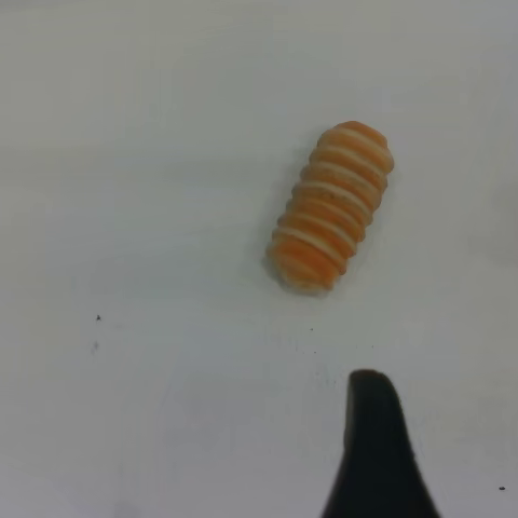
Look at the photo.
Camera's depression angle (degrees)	64°
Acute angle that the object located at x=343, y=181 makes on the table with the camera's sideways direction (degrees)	65°
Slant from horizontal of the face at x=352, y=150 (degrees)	11°
